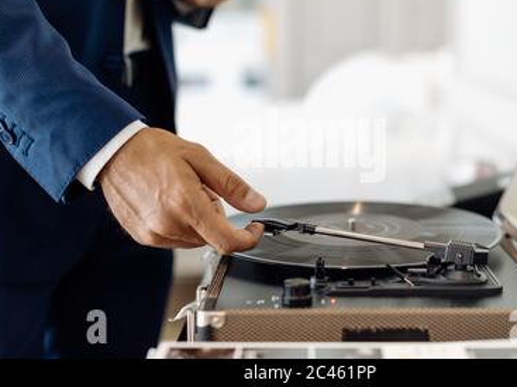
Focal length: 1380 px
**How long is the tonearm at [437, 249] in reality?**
0.7 ft.

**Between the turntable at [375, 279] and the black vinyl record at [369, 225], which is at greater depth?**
I think the black vinyl record.

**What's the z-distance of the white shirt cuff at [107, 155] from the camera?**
Depth: 4.4 ft.

